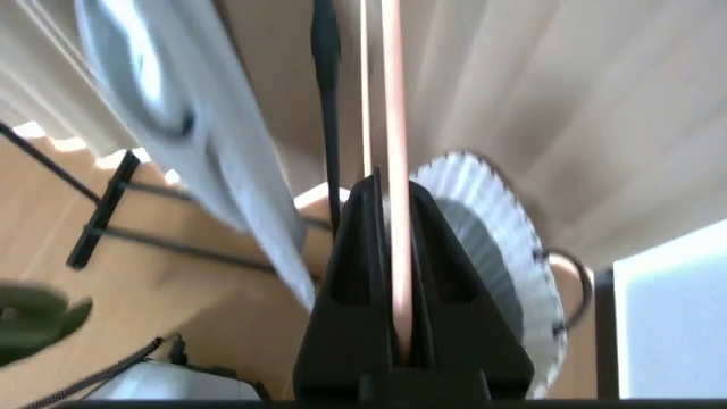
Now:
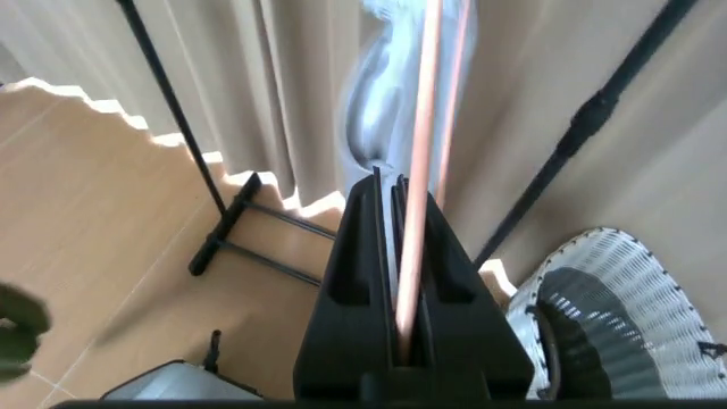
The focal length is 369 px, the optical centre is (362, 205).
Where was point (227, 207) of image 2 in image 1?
[101, 193]
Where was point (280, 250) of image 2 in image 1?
[167, 229]
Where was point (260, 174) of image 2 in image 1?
[134, 151]
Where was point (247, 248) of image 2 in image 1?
[132, 231]
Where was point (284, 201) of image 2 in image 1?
[165, 175]
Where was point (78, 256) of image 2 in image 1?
out of view
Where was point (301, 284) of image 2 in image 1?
[193, 260]
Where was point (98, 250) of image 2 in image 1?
out of view
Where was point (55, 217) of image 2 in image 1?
out of view
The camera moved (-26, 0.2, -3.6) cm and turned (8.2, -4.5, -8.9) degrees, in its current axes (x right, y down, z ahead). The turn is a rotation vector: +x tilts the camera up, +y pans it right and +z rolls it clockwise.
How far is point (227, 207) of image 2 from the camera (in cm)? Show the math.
In image 1: (101, 193)
Lens distortion: small
Corrected for the turn = (101, 193) rotated by (-8.2, 4.5, 8.9) degrees = (143, 209)
Shift in x = 143 − 227 = -84 px
Pixels from centre = 143 − 362 = -219 px
Depth = (focal length × move right − pixels from centre × move ahead) ÷ shift = (369 × (-26) − (-219) × (-3.6)) ÷ (-84) = (-9594 − 788.4) ÷ (-84) = -10382.4 ÷ (-84) = 123.6 cm
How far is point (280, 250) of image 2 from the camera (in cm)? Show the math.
In image 1: (167, 229)
Lens distortion: small
Corrected for the turn = (167, 229) rotated by (-8.2, 4.5, 8.9) degrees = (195, 253)
Shift in x = 195 − 280 = -85 px
Pixels from centre = 195 − 362 = -167 px
Depth = (focal length × move right − pixels from centre × move ahead) ÷ shift = (369 × (-26) − (-167) × (-3.6)) ÷ (-85) = (-9594 − 601.2) ÷ (-85) = -10195.2 ÷ (-85) = 119.9 cm
